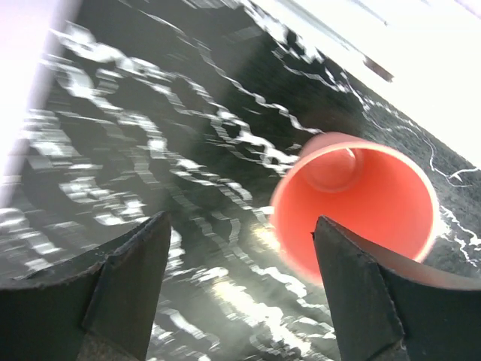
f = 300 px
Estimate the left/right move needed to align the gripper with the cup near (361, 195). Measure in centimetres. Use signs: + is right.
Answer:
10.5
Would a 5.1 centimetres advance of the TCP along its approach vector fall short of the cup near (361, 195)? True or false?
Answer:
true
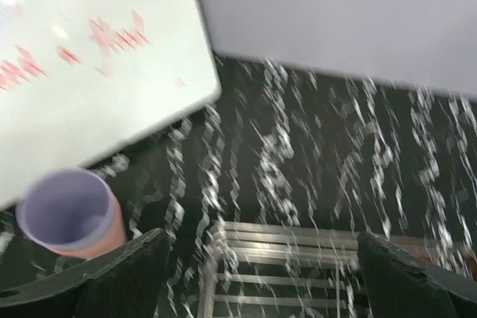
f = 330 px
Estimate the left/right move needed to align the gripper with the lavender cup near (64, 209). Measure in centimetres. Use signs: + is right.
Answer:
-24.1
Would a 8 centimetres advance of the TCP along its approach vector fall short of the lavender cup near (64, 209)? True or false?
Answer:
true
